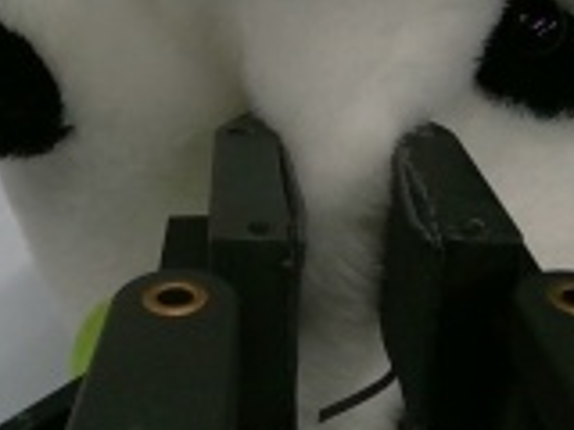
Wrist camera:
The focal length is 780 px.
Of the spot at pixel (x=120, y=105) and the spot at pixel (x=425, y=413), which is a longer way from the camera?
Answer:
spot at pixel (x=120, y=105)
Can you estimate how far the spot at pixel (x=120, y=105) is from the spot at pixel (x=521, y=180)? I need it in millimeters. Number only.
Answer:
58
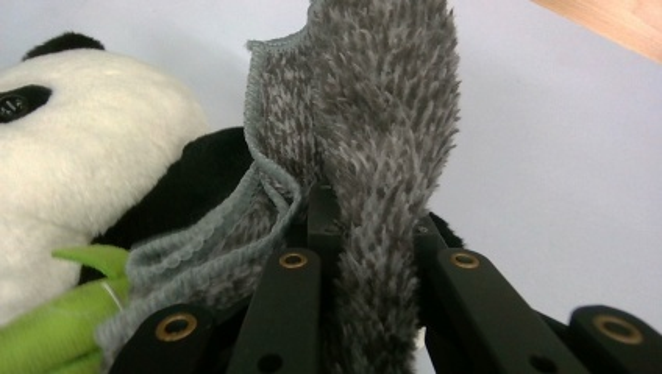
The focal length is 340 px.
Of the spot at pixel (x=172, y=153) and the spot at pixel (x=501, y=38), which is a longer way from the camera?
Answer:
spot at pixel (x=501, y=38)
Can you estimate how far the spot at pixel (x=456, y=147) is from the spot at pixel (x=408, y=248)? I need it in millimeters. Number only.
Answer:
167
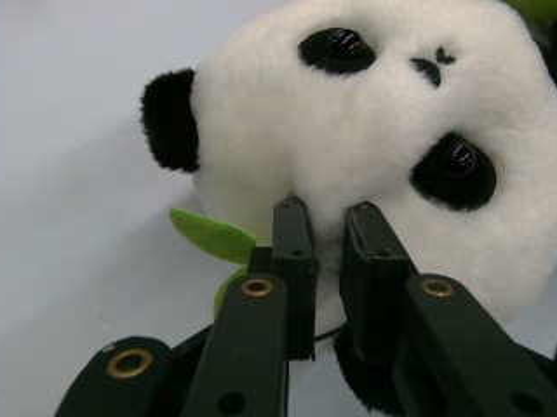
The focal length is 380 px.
Of the spot at pixel (x=416, y=306) and the spot at pixel (x=298, y=35), which is a longer way from the camera?
Answer:
spot at pixel (x=298, y=35)
Can you estimate how far the spot at pixel (x=268, y=160) is from the spot at pixel (x=107, y=46)? I need it in millimeters. Number only.
Answer:
154
